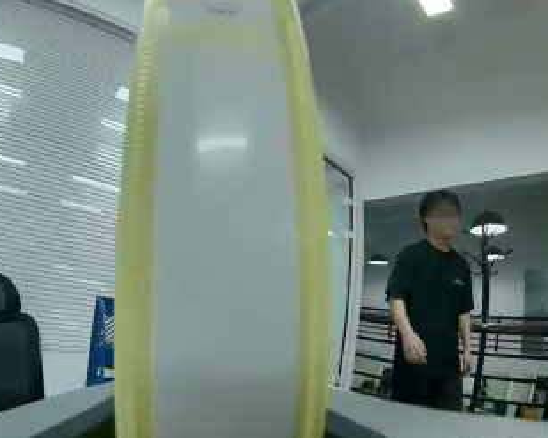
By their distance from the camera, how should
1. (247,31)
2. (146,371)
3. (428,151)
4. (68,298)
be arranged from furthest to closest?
(428,151), (68,298), (247,31), (146,371)

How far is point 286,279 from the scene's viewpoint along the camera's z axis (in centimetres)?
6.9

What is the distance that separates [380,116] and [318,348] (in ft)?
11.054

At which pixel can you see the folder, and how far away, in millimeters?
[219, 240], 66 millimeters

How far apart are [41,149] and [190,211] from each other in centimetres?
117.5

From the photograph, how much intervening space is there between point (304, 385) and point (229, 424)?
0.073 ft

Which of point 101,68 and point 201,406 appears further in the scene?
point 101,68

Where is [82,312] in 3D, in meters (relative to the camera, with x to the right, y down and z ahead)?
(-0.740, 0.370, 0.830)

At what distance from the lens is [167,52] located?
0.074m

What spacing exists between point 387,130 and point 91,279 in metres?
3.063

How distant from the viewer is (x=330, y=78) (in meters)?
2.665

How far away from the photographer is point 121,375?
52 millimetres

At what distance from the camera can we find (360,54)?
243.5cm

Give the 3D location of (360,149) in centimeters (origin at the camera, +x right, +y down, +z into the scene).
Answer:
(97.4, -76.4, 303.7)

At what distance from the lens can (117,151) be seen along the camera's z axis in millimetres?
1045

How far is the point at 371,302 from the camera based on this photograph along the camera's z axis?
15.774 feet

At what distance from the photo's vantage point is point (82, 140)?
3.046 ft

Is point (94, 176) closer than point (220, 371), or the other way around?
point (220, 371)
